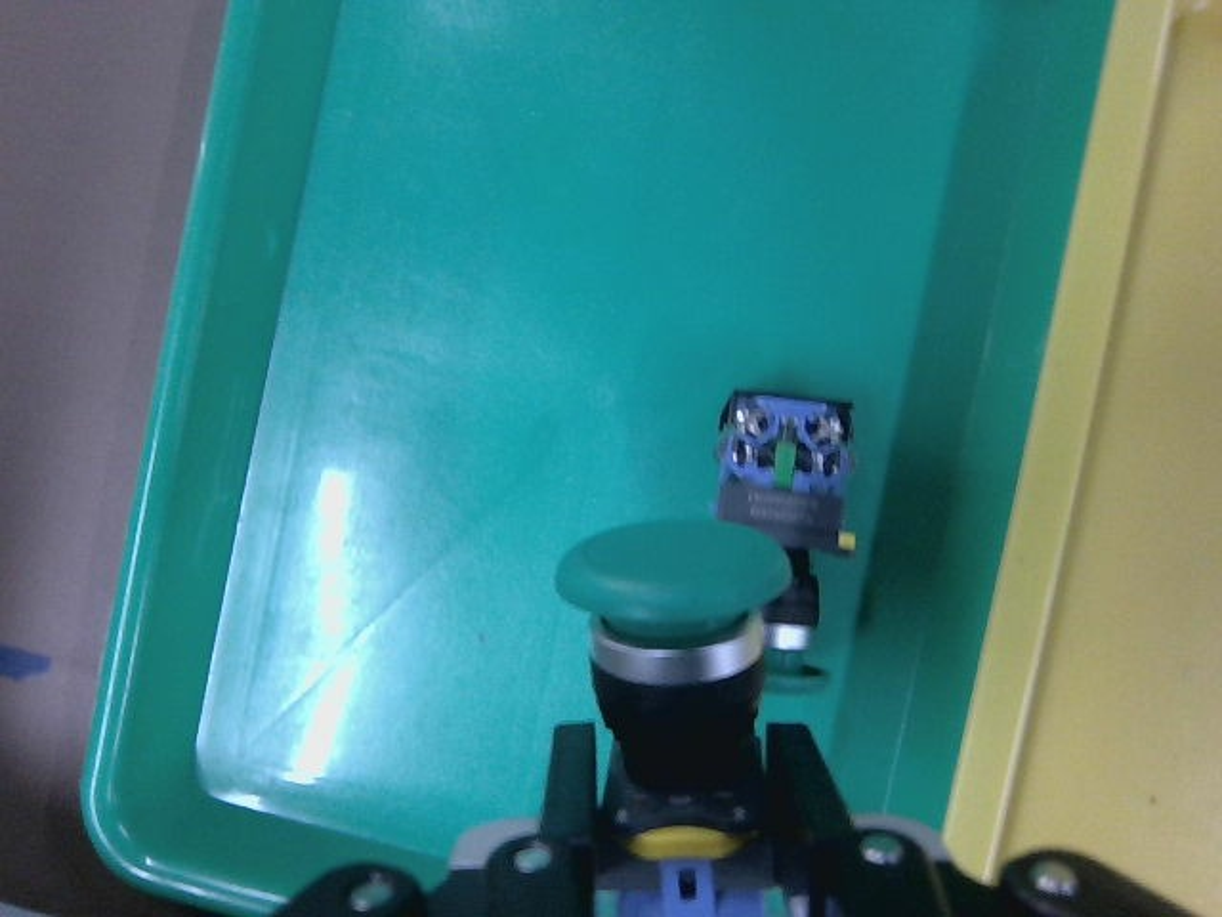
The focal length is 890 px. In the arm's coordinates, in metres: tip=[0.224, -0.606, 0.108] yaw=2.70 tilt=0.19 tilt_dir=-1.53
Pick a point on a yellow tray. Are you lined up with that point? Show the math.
Yellow tray: at (1070, 480)
Spot straight below the gripper: (680, 778)
Error right in the image ≈ 0.100 m
Error up in the image ≈ 0.053 m
Image right, in the arm's axes = (cos(yaw), sin(yaw)) = (cos(2.70), sin(2.70)) = (-0.904, 0.427)
Image up, in the arm's axes = (-sin(yaw), cos(yaw)) = (-0.427, -0.904)
Move = error right × image right + error up × image up = 0.100 × (-0.904, 0.427) + 0.053 × (-0.427, -0.904) = (-0.113, -0.005) m
New position = tip + move = (0.224, -0.606) + (-0.113, -0.005) = (0.111, -0.611) m
Distance to move = √((-0.113)² + (-0.005)²) = 0.113 m
Lined up (within 0.02 m)? 0.113 ≥ 0.02, so no
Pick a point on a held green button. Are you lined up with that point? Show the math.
Held green button: at (669, 579)
Spot straight below the gripper: (680, 778)
Error right in the image ≈ 0.000 m
Error up in the image ≈ 0.037 m
Image right, in the arm's axes = (cos(yaw), sin(yaw)) = (cos(2.70), sin(2.70)) = (-0.904, 0.427)
Image up, in the arm's axes = (-sin(yaw), cos(yaw)) = (-0.427, -0.904)
Move = error right × image right + error up × image up = 0.000 × (-0.904, 0.427) + 0.037 × (-0.427, -0.904) = (-0.016, -0.033) m
New position = tip + move = (0.224, -0.606) + (-0.016, -0.033) = (0.208, -0.639) m
Distance to move = √((-0.016)² + (-0.033)²) = 0.037 m
Lined up (within 0.02 m)? 0.037 ≥ 0.02, so no
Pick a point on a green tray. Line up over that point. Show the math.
Green tray: at (480, 230)
Spot straight below the gripper: (680, 778)
Error right in the image ≈ -0.059 m
Error up in the image ≈ 0.134 m
Image right, in the arm's axes = (cos(yaw), sin(yaw)) = (cos(2.70), sin(2.70)) = (-0.904, 0.427)
Image up, in the arm's axes = (-sin(yaw), cos(yaw)) = (-0.427, -0.904)
Move = error right × image right + error up × image up = -0.059 × (-0.904, 0.427) + 0.134 × (-0.427, -0.904) = (-0.004, -0.146) m
New position = tip + move = (0.224, -0.606) + (-0.004, -0.146) = (0.220, -0.752) m
Distance to move = √((-0.004)² + (-0.146)²) = 0.146 m
Already lined up (within 0.02 m)? 0.146 ≥ 0.02, so no
